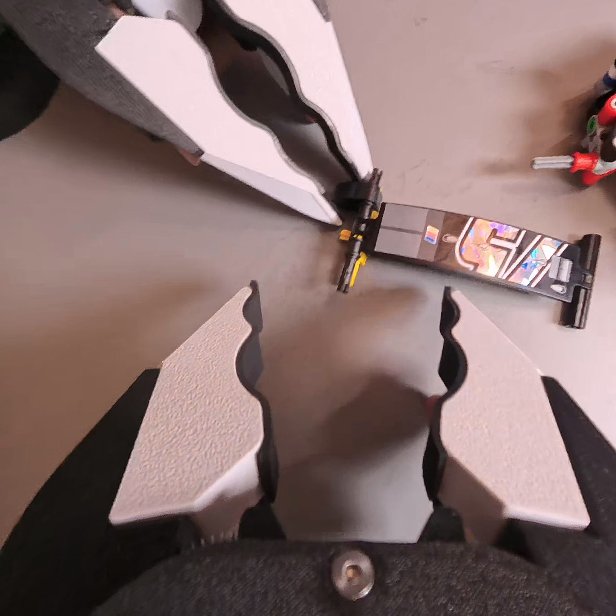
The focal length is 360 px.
distance camera pixel (136, 446)
Roughly is fine. Write numbers in words. -> Eight centimetres
Which object, pixel (70, 373) or the panel at (474, 248), has more distance to the camera? -> Pixel (70, 373)
Figure out the depth difference between pixel (12, 175) and the closer pixel (143, 391)
Roughly is fine. Write numbers in words. -> Fifteen centimetres
